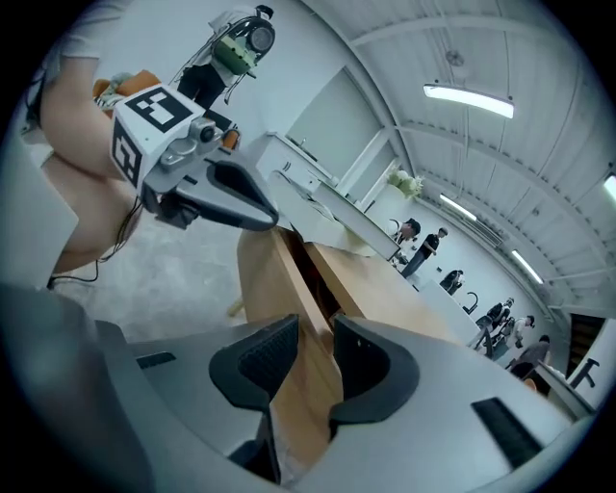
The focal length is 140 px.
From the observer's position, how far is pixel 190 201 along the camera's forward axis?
0.324 ft

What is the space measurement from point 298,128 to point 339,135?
81.0cm

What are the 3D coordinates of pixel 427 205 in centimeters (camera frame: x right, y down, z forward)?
(360.8, -125.7, 390.1)

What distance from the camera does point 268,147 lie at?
1.452m

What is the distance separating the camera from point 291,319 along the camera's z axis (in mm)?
103

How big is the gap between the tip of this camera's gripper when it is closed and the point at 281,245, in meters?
0.079

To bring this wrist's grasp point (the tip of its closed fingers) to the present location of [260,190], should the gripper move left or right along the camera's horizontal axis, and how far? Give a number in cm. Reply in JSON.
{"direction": "left", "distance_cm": 5.4}

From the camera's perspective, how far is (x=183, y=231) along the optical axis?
1.907 feet

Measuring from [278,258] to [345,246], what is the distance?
120 millimetres

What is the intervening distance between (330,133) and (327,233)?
9.415ft

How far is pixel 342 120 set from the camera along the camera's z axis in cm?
214.7

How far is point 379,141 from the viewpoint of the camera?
2.586 m

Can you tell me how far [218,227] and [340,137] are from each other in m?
2.698

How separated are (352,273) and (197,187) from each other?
18.9cm

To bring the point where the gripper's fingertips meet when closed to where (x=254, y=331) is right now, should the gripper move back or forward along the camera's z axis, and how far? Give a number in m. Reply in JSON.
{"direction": "back", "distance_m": 0.031}

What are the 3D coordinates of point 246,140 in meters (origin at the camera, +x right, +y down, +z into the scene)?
(-0.931, -1.433, 1.635)

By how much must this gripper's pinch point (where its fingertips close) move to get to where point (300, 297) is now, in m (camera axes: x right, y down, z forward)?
(-0.006, -0.007, 0.018)

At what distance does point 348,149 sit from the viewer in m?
2.607

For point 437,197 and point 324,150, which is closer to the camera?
point 324,150

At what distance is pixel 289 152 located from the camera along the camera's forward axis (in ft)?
5.186

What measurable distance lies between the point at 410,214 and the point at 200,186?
17.594ft

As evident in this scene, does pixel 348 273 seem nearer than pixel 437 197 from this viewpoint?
Yes

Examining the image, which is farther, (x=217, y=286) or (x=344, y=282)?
(x=217, y=286)

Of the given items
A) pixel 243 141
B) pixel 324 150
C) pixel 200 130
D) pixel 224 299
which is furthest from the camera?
pixel 324 150

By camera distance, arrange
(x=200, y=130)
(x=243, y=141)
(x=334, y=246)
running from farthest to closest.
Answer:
(x=243, y=141), (x=334, y=246), (x=200, y=130)

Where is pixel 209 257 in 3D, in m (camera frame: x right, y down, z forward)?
(-0.491, 0.059, 0.590)

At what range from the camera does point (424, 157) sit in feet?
9.042
